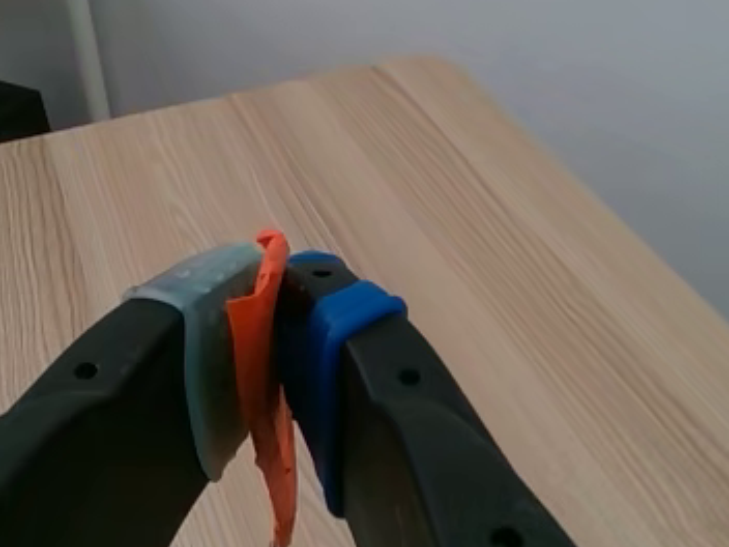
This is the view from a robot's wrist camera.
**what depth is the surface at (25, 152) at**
Maybe 68.4 cm.

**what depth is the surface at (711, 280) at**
Maybe 114.9 cm.

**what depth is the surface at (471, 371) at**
Maybe 52.5 cm.

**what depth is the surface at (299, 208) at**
Maybe 64.0 cm.

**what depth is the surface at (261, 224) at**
Maybe 62.4 cm.

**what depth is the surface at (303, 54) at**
Maybe 114.9 cm.

